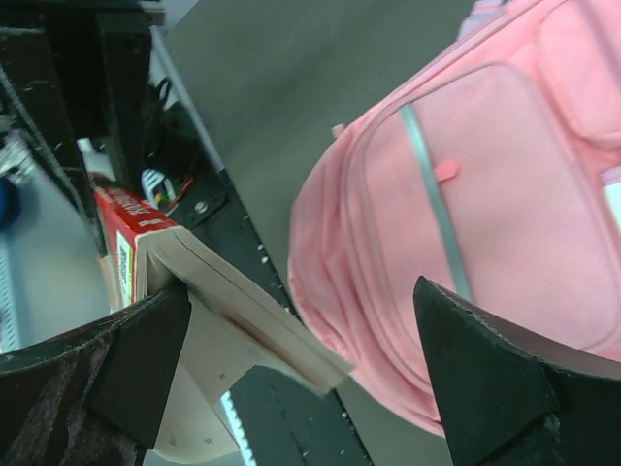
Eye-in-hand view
Q: distance from camera to the surface at column 436, row 346? Roughly is fine. Write numbers in words.
A: Five inches
Q: What distance separates the surface at column 266, row 66 from the camera? Roughly is fine. Write numbers in words.
A: Twenty inches
Q: Guess how far the surface at column 222, row 233 is from the lens. Roughly is fine. Write numbers in words.
A: Nineteen inches
Q: I'm trying to figure out how much farther back the surface at column 96, row 279 is than the surface at column 275, row 357. Any idea? Roughly is fine. Write numbers in words.
A: Seventeen inches
Q: distance camera the surface at column 458, row 109
Roughly is fine. Write numbers in words.
A: Twelve inches
Q: camera to the surface at column 548, row 77 distance pls
Roughly is fine. Write numbers in words.
A: Ten inches
